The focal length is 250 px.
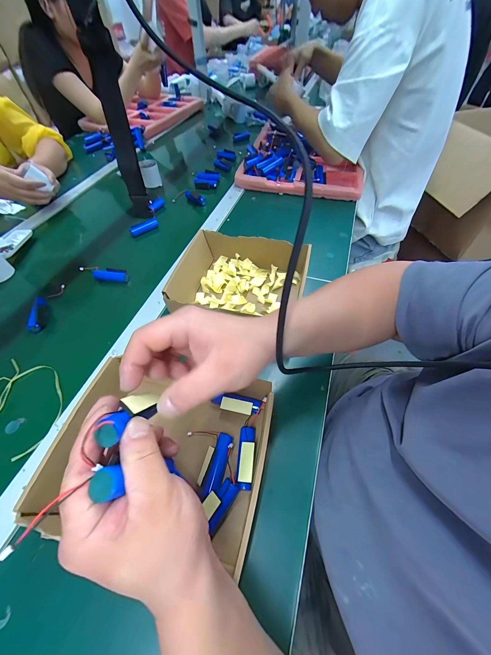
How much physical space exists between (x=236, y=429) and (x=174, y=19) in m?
2.311

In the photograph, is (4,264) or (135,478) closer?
(135,478)

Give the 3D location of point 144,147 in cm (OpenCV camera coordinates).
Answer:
(-34.5, -61.7, 86.0)

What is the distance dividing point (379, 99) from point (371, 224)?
283 mm

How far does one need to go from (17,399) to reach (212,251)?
38.5 centimetres

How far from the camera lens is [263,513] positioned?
283 millimetres

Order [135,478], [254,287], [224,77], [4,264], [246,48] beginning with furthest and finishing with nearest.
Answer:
[246,48], [224,77], [4,264], [254,287], [135,478]

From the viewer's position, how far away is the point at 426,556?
0.190 meters

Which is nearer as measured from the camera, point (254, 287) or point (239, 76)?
point (254, 287)

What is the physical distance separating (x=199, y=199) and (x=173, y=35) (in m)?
1.831

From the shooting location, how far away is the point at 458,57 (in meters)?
0.541

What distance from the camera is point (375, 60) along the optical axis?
485mm

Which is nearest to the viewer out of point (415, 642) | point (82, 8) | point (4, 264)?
point (415, 642)

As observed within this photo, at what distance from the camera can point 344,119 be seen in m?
0.536

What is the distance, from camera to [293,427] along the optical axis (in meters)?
0.334

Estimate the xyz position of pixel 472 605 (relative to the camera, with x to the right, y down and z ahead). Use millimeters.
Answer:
(140, 171, 155)

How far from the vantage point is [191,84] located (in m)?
1.161

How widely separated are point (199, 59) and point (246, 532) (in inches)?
63.52

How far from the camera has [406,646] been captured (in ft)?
0.588

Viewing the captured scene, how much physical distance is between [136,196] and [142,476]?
0.375 m

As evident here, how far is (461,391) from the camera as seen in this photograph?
208 mm

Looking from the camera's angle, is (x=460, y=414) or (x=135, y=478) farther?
(x=460, y=414)

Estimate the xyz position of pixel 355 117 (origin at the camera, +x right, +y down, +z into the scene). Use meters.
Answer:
(0.227, -0.434, 0.519)
